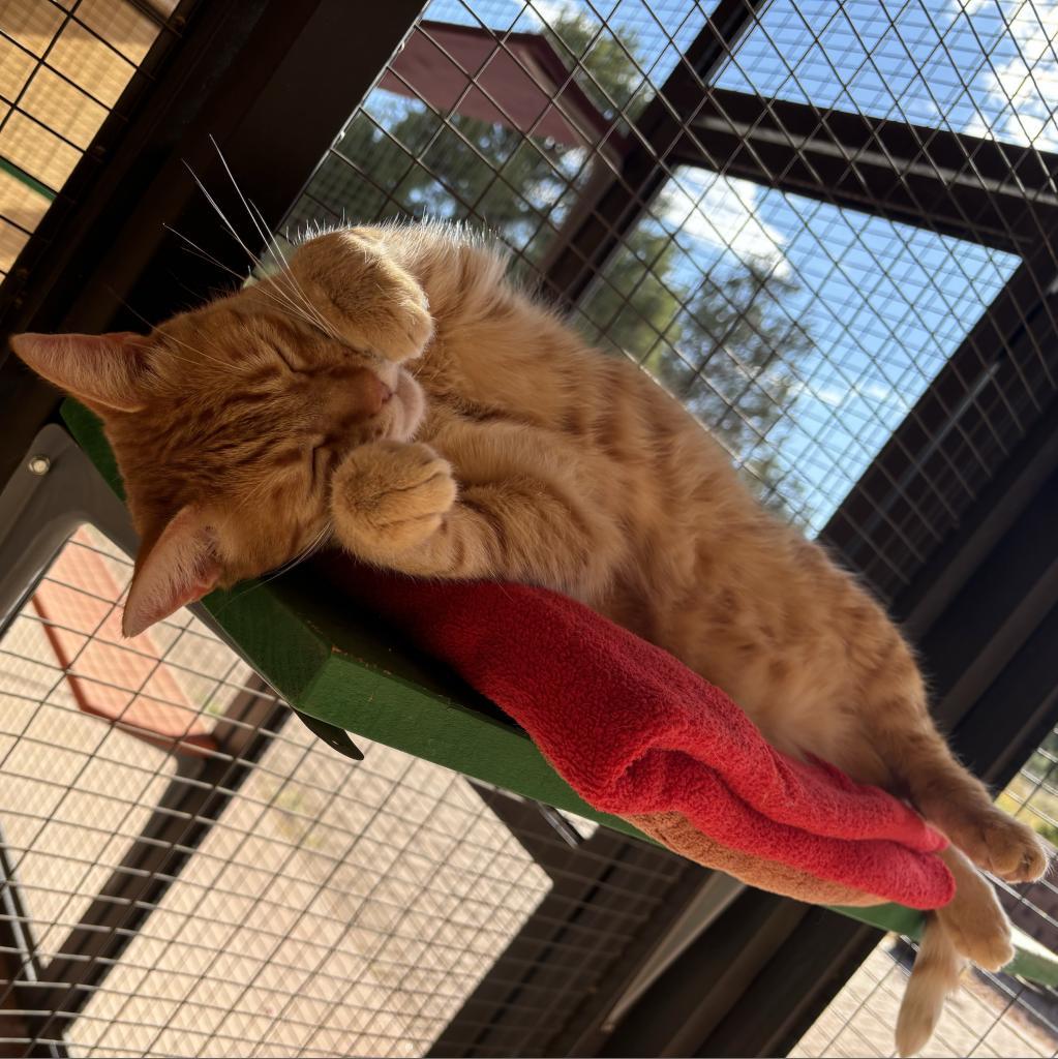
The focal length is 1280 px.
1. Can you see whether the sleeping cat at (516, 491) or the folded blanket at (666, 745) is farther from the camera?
the sleeping cat
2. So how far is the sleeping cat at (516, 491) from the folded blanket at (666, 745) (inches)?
6.3 inches
